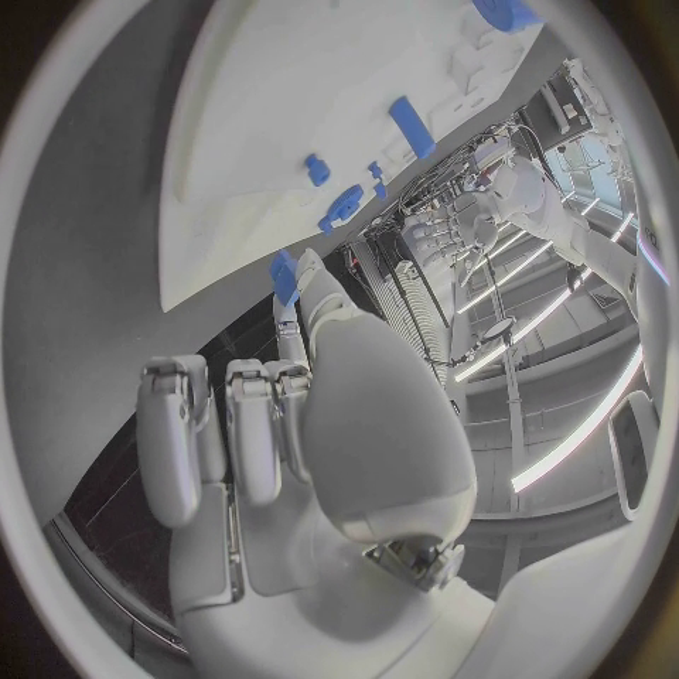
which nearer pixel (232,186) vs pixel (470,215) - pixel (232,186)
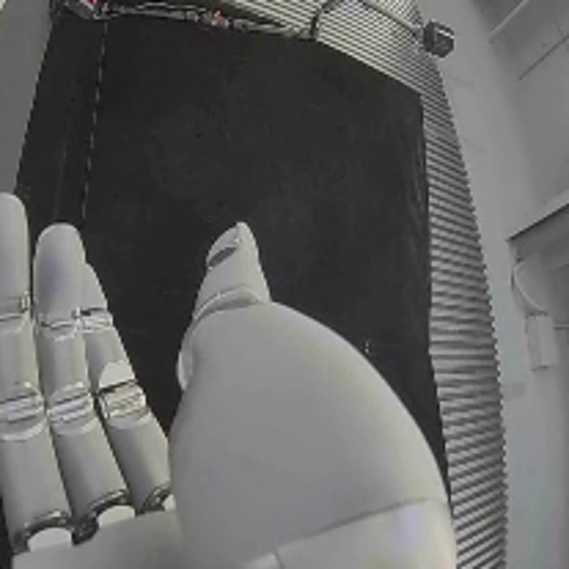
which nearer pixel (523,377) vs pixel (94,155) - pixel (94,155)
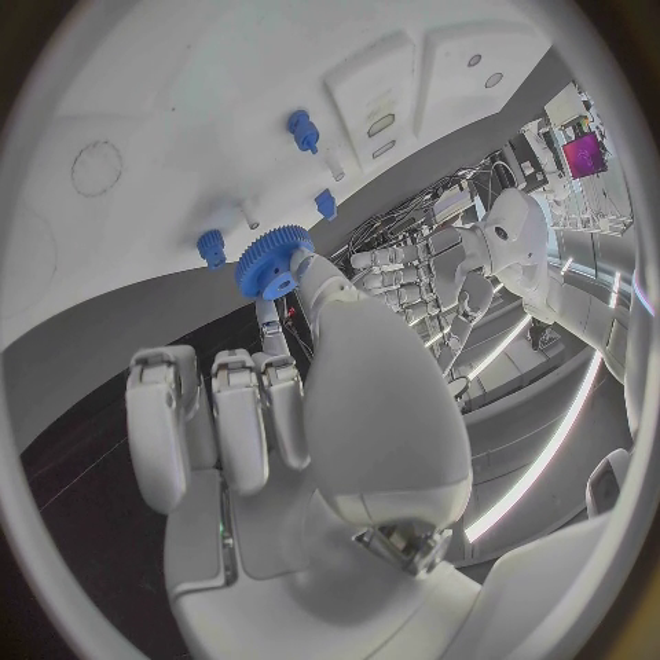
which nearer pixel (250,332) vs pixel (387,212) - pixel (387,212)
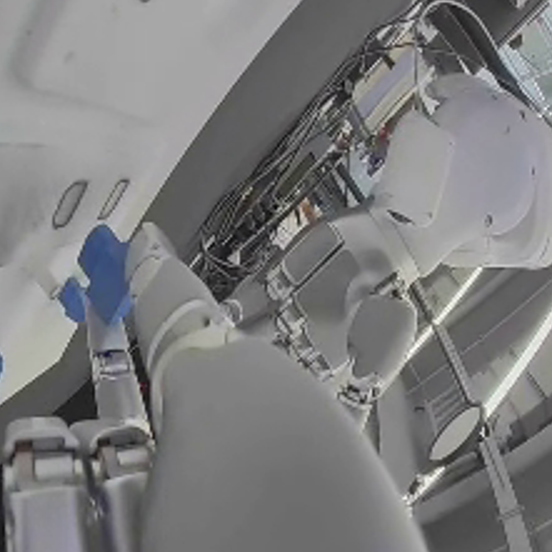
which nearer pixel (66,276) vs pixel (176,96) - pixel (176,96)
